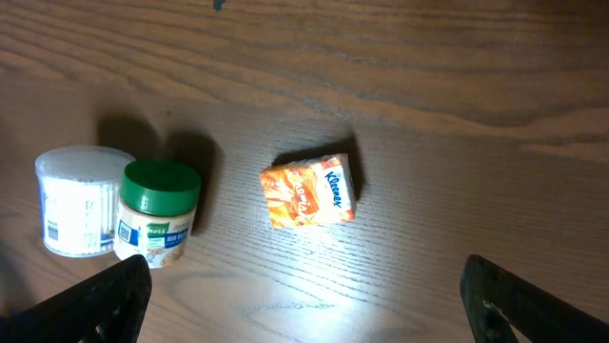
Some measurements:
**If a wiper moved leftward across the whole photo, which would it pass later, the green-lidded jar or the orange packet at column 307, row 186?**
the green-lidded jar

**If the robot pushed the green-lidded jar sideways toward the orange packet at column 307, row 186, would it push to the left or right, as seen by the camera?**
right

